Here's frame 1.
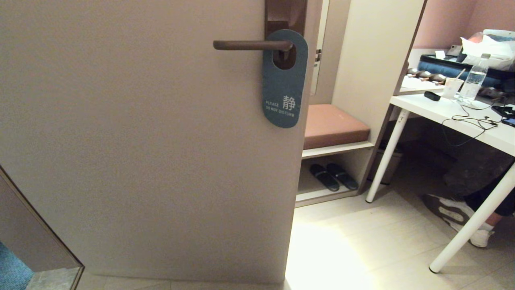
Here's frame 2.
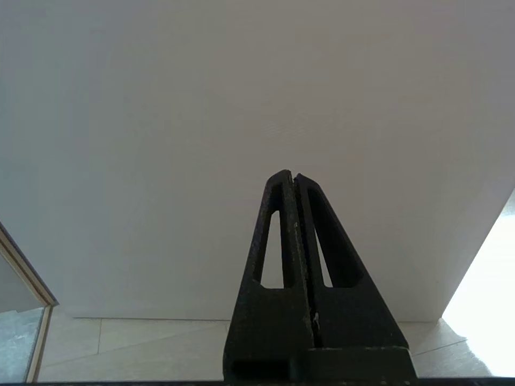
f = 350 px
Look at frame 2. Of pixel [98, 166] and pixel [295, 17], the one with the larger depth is pixel [98, 166].
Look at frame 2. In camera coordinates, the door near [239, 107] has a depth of 19.2 inches.
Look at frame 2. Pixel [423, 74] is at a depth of 17.7 inches.
